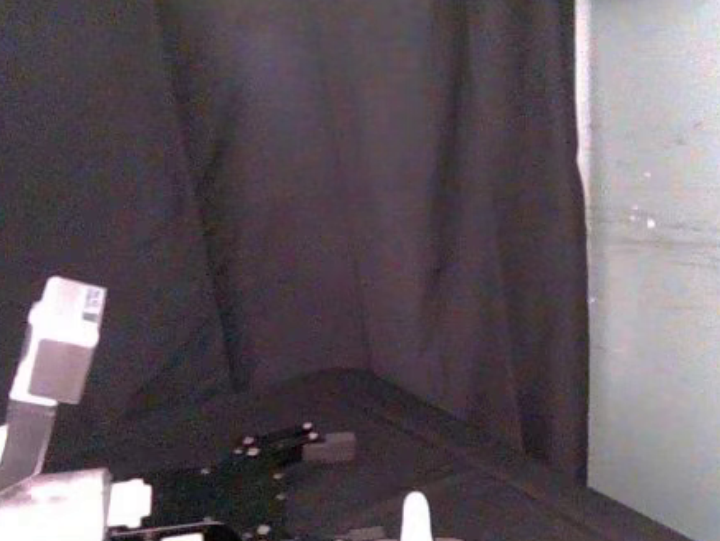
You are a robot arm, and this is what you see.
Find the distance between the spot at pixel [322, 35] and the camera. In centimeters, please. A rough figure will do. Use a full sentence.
The distance between the lens and the spot at pixel [322, 35] is 78 cm.

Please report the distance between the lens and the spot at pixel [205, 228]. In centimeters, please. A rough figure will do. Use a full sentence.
The distance from the camera to the spot at pixel [205, 228] is 79 cm.

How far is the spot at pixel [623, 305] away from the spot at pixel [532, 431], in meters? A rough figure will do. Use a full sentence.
The spot at pixel [532, 431] lies at a distance from the spot at pixel [623, 305] of about 0.22 m.

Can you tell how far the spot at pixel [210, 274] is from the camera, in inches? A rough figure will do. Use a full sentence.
The spot at pixel [210, 274] appears at a camera distance of 31 in.

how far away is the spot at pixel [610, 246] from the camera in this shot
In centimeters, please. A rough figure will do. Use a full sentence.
The camera is separated from the spot at pixel [610, 246] by 85 cm.

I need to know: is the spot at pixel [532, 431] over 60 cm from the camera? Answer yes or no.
Yes

